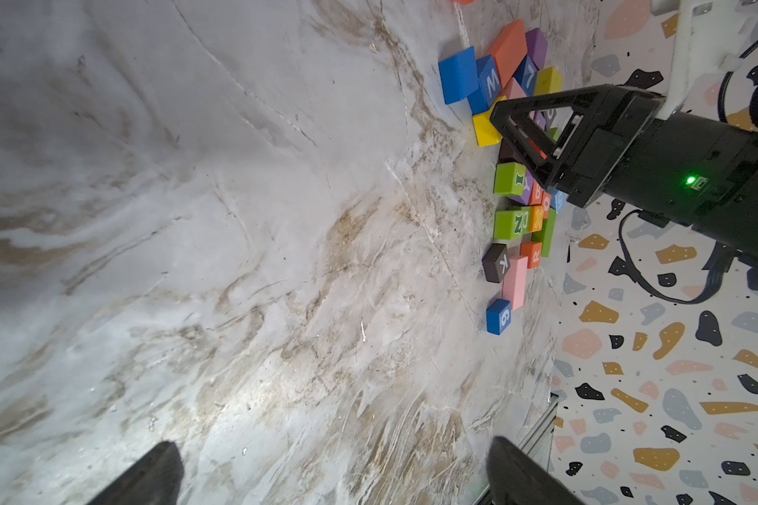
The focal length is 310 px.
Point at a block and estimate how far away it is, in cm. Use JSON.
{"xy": [458, 74], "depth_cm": 23.2}
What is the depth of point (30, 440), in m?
0.123
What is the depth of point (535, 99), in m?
0.231
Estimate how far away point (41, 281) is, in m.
0.117
